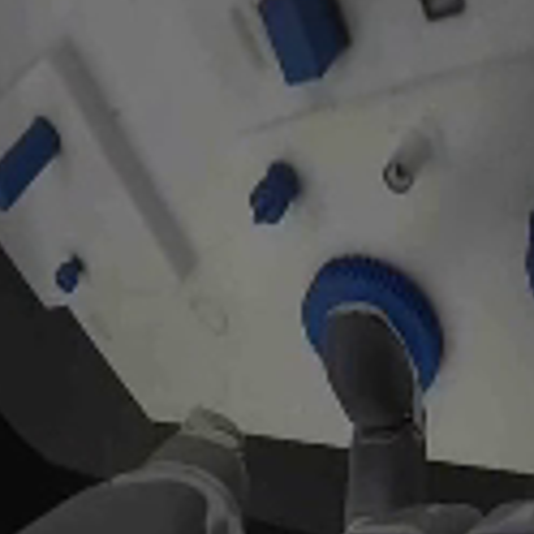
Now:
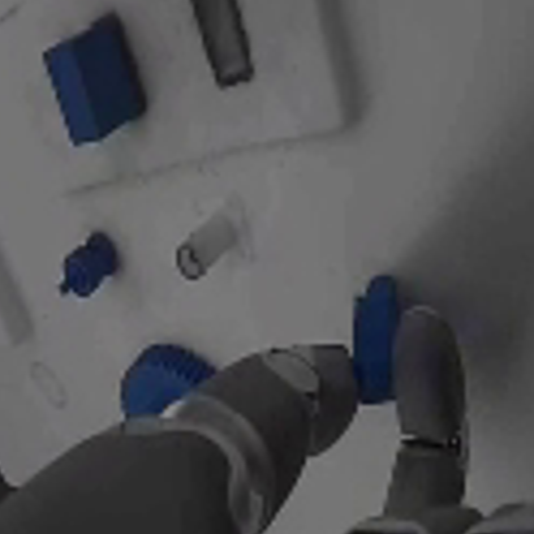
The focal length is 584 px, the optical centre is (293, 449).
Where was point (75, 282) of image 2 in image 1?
[265, 210]
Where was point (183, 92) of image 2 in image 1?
[388, 28]
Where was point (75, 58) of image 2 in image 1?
[292, 2]
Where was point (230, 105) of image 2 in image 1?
[436, 36]
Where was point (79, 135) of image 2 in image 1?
[296, 73]
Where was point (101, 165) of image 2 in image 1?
[296, 100]
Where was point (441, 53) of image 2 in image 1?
out of view
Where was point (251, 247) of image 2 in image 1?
[448, 159]
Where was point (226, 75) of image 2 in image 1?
[435, 9]
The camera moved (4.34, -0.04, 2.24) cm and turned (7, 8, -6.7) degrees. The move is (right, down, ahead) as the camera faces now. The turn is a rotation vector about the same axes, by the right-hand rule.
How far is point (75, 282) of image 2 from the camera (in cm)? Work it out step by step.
Same point in image 1: (265, 210)
Lens distortion: too large to triangulate
Estimated depth ~ 19.3 cm
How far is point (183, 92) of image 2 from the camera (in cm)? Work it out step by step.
Same point in image 1: (388, 28)
Lens distortion: too large to triangulate
Estimated depth ~ 13.6 cm
